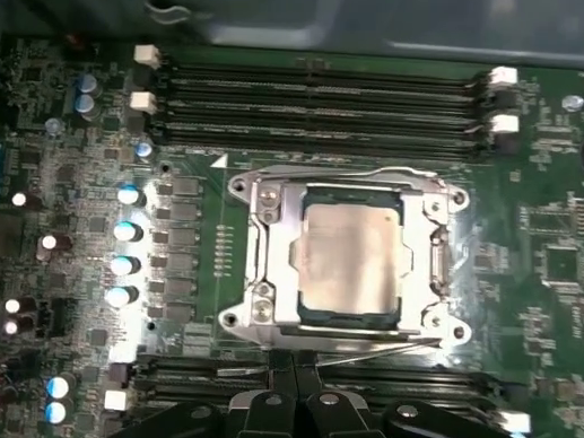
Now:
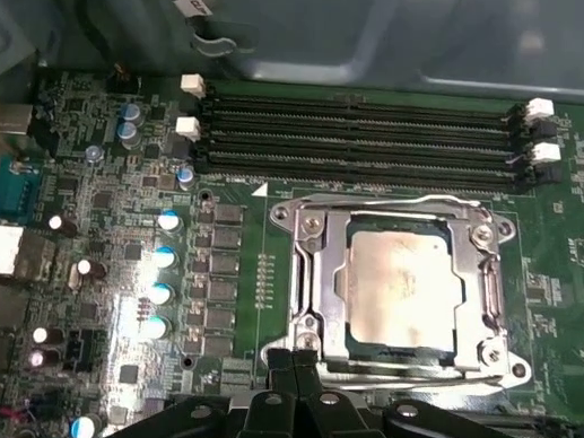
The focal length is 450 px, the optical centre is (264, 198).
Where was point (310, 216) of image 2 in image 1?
[266, 189]
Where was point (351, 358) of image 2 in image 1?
[302, 323]
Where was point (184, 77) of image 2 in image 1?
[138, 48]
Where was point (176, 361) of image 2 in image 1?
[141, 326]
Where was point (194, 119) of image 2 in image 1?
[149, 93]
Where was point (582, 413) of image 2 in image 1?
[513, 369]
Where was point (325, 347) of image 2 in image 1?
[278, 313]
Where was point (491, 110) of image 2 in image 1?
[456, 75]
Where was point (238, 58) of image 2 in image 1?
[196, 23]
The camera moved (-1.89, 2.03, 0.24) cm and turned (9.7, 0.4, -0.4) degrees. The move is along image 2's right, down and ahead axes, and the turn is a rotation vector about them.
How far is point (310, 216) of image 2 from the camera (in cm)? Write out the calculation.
In image 1: (266, 189)
Lens distortion: small
Corrected for the turn = (266, 189) rotated by (-9.7, -0.4, 0.4) degrees = (263, 266)
Parallax in y = 266 − 216 = 50 px
Pixels from centre = 266 − 198 = 68 px
Depth = (focal length × move down − pixels from centre × move ahead) ÷ parallax = (450 × 2.03 − 68 × 0.24) ÷ 50 = (913.5 − 16.32) ÷ 50 = 897.18 ÷ 50 = 17.9 cm
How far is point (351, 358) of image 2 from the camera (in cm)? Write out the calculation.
In image 1: (302, 323)
Lens distortion: small
Corrected for the turn = (302, 323) rotated by (-9.7, -0.4, 0.4) degrees = (300, 410)
Parallax in y = 410 − 358 = 52 px
Pixels from centre = 410 − 198 = 212 px
Depth = (focal length × move down − pixels from centre × move ahead) ÷ parallax = (450 × 2.03 − 212 × 0.24) ÷ 52 = (913.5 − 50.88) ÷ 52 = 862.62 ÷ 52 = 16.6 cm
